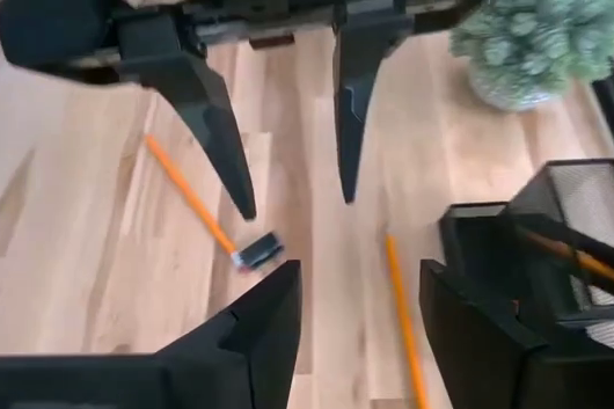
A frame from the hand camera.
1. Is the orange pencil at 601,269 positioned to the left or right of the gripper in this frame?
Right, as far as I can tell.
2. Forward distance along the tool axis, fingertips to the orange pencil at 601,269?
0.111 meters forward.
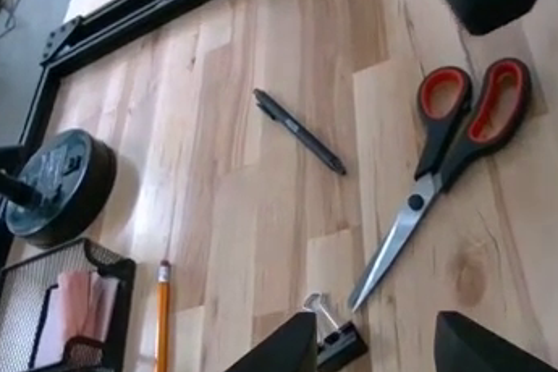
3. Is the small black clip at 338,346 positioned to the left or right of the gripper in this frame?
Left, as far as I can tell.
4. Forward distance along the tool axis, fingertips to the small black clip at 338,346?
0.181 meters forward.
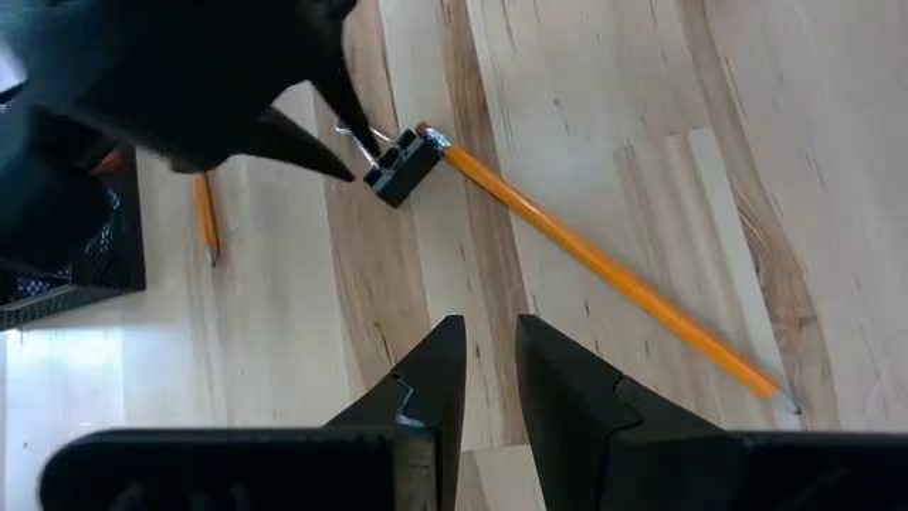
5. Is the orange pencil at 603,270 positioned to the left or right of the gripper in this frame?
Right, as far as I can tell.
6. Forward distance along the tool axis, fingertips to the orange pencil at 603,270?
0.078 meters forward.
